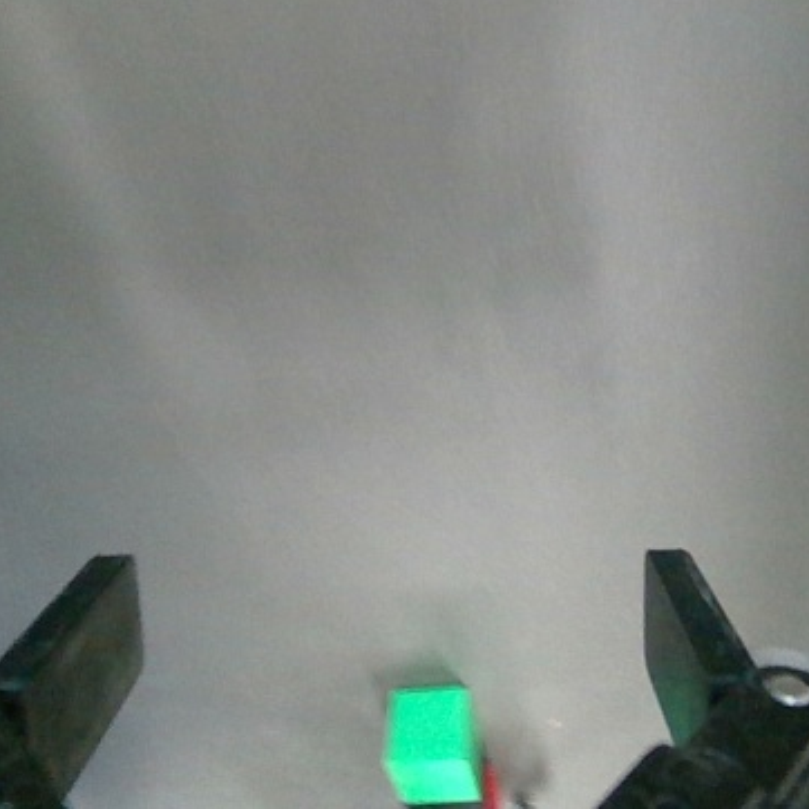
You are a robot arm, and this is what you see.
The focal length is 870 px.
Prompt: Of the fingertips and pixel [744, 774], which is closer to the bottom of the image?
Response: Pixel [744, 774] is nearer the bottom of the image than the fingertips.

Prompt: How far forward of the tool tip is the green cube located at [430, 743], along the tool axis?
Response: Close to 20.3 cm.

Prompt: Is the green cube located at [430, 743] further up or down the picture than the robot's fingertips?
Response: In the picture, the green cube located at [430, 743] appears further down.

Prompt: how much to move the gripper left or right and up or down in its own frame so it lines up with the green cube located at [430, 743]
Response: Go 0.1 cm to the right and 15.9 cm down.

